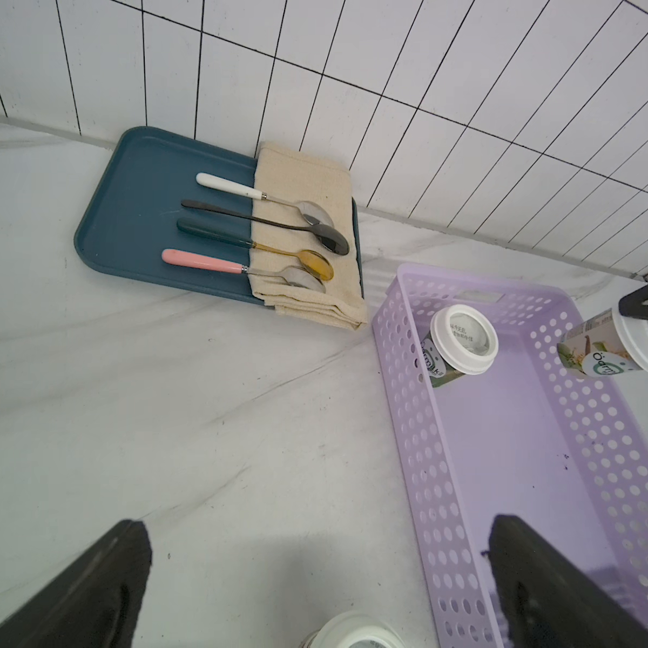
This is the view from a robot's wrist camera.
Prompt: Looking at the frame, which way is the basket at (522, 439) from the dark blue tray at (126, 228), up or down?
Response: down

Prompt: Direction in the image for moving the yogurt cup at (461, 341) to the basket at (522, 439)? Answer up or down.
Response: down

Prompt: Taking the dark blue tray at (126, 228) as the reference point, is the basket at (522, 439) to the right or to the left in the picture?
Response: right

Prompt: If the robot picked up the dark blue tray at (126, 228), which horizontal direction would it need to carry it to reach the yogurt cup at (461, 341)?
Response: right

